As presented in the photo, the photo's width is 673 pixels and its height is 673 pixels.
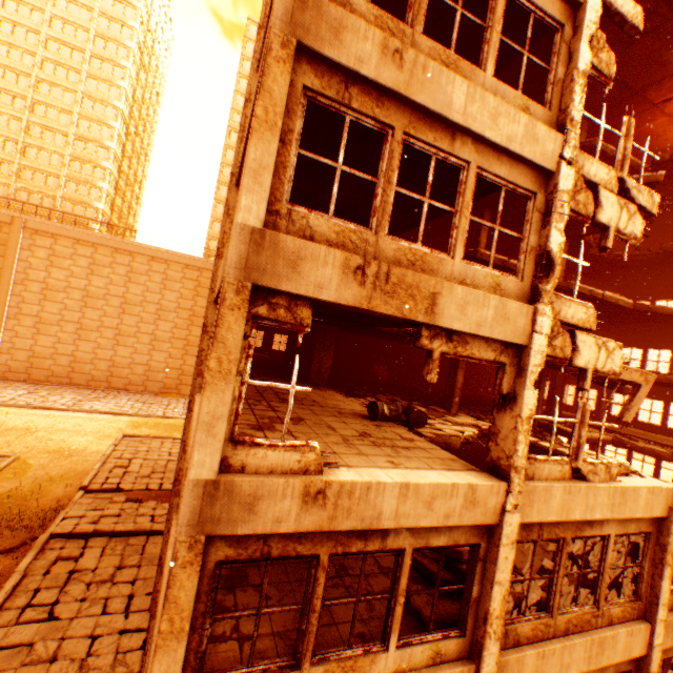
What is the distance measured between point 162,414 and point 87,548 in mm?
20988

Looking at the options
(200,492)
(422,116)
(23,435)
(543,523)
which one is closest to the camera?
(200,492)

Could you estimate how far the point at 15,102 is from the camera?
1764 inches

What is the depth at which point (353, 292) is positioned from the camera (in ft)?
14.7

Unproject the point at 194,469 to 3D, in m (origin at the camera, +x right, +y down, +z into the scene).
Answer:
(-1.63, 1.52, 3.86)

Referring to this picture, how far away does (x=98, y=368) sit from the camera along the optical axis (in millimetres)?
41469

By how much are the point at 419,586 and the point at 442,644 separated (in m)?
1.59

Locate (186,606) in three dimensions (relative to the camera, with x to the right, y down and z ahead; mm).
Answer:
(-1732, 3117, 3889)

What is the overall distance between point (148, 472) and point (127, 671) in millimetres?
14704

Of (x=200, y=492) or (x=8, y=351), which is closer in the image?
(x=200, y=492)

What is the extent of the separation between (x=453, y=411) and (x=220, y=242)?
1169 cm

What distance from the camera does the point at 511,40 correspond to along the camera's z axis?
6945 mm

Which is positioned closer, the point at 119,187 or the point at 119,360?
the point at 119,360

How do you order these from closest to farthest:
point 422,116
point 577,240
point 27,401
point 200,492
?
point 200,492 < point 422,116 < point 577,240 < point 27,401

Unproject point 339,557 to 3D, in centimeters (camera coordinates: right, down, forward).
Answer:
(6, 513, 780)

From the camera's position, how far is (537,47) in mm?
9570

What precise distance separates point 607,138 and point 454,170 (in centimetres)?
1704

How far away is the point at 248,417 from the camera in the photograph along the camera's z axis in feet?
23.4

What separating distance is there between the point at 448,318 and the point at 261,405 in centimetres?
541

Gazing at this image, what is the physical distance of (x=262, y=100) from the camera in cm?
397

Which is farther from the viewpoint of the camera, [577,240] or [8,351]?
[8,351]

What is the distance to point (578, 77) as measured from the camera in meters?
5.78

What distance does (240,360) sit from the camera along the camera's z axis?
4121mm
